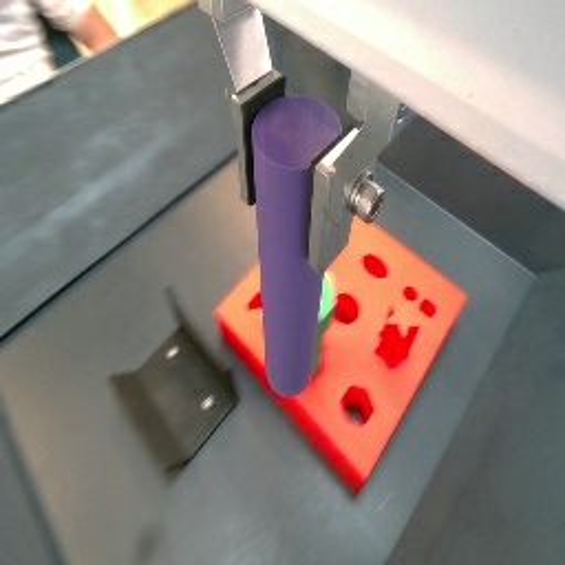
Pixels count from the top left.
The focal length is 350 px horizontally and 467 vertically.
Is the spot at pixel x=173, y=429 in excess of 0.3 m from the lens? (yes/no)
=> yes
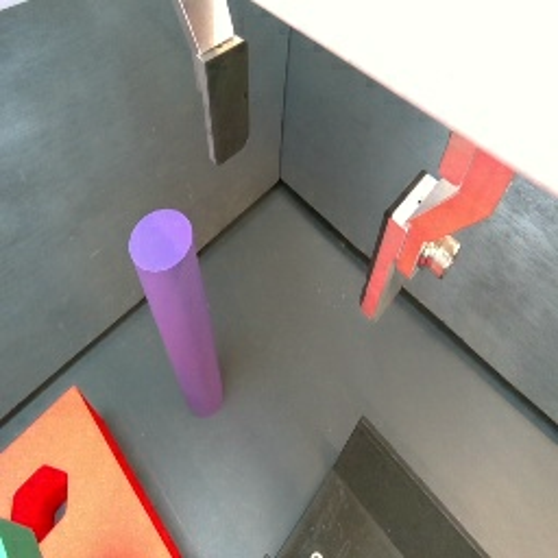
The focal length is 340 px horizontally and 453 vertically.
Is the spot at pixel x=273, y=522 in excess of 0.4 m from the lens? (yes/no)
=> no
